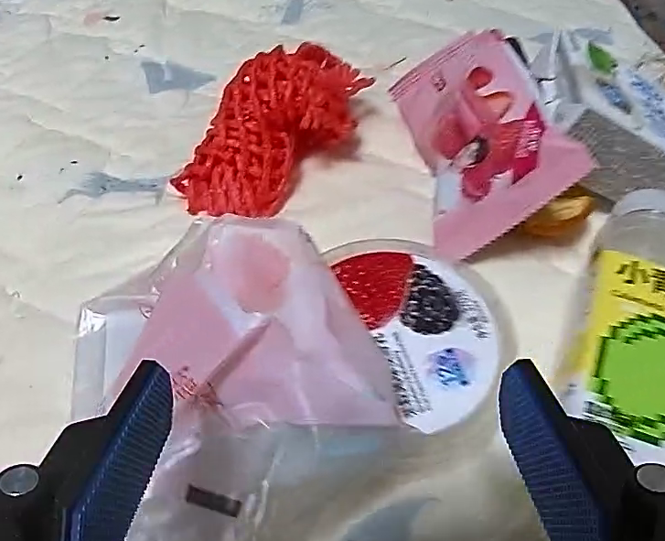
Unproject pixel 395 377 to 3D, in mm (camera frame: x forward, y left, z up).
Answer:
(184, -21, -36)

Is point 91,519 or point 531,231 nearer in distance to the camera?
point 91,519

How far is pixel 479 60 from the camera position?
238 mm

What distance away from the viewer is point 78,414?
0.186 meters

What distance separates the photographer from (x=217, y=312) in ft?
0.494

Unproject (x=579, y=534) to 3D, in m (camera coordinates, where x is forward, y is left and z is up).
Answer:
(0.074, -0.038, -0.041)

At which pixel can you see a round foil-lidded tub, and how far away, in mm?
(424, 323), 197 mm

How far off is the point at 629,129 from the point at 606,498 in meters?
0.187

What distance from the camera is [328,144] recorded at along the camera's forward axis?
28.1cm

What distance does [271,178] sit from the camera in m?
0.245

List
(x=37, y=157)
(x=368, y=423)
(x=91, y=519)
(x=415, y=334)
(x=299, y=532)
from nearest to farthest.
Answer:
(x=91, y=519) < (x=368, y=423) < (x=299, y=532) < (x=415, y=334) < (x=37, y=157)

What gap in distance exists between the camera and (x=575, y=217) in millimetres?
234

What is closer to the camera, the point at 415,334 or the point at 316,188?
the point at 415,334

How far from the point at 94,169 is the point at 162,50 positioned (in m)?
0.116

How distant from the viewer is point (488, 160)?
0.711 ft

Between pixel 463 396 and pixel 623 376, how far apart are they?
5.3cm

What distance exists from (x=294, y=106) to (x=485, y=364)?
136 mm

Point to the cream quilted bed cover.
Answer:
[13,149]

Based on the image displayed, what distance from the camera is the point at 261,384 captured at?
145mm

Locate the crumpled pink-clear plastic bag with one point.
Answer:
(233, 333)
